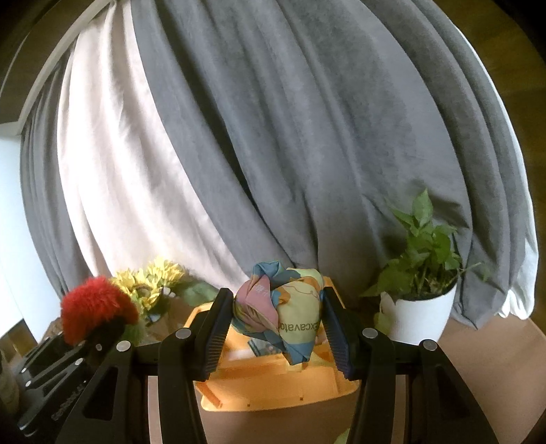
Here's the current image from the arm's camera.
Prompt: How far away does the crumpled printed cloth ball sit from the point where this was shot? Give it in centimetres. Just the number.
Response: 9.6

Prompt: Point to a white pot.
Response: (418,308)

Prompt: How far from the camera would you say pixel (441,257) is? Give it in centimetres. Just the number.
Response: 20.7

